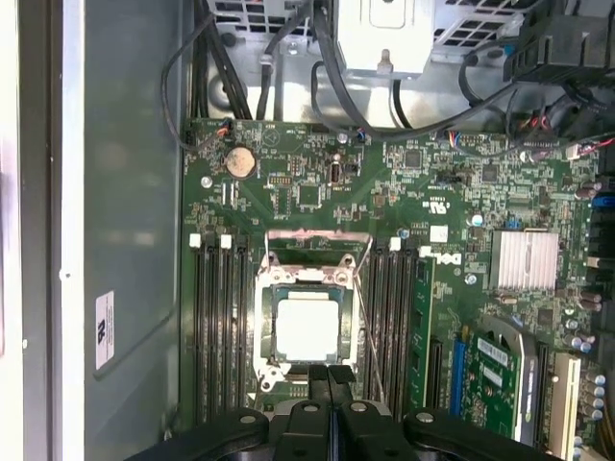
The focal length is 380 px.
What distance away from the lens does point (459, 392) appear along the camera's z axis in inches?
10.99

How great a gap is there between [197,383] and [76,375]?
0.544ft

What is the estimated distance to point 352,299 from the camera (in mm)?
279

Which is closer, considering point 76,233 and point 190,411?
point 76,233

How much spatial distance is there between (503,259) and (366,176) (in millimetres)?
116

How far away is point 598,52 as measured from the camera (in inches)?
7.93

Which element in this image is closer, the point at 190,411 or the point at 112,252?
the point at 112,252

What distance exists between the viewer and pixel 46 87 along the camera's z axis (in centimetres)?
11.7

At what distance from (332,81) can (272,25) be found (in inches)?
3.55

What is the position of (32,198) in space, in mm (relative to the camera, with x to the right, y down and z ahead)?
(-85, -12, 117)

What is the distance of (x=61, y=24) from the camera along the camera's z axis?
116mm

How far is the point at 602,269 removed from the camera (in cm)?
27.9

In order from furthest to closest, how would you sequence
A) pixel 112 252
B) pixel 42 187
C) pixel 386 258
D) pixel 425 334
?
pixel 386 258
pixel 425 334
pixel 112 252
pixel 42 187

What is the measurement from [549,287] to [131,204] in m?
0.29

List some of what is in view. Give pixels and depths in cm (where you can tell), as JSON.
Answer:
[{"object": "silver heat sink", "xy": [526, 258], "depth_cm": 27.6}, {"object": "round coin battery", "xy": [238, 160], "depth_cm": 26.3}, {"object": "thin wire lever", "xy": [373, 351]}, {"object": "socket", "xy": [307, 327], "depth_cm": 27.2}, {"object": "green motherboard", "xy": [317, 182], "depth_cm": 27.3}]

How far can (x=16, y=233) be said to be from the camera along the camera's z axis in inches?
4.63

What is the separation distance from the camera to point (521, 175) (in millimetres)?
281

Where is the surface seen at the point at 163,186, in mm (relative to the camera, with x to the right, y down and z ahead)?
(-88, -30, 235)
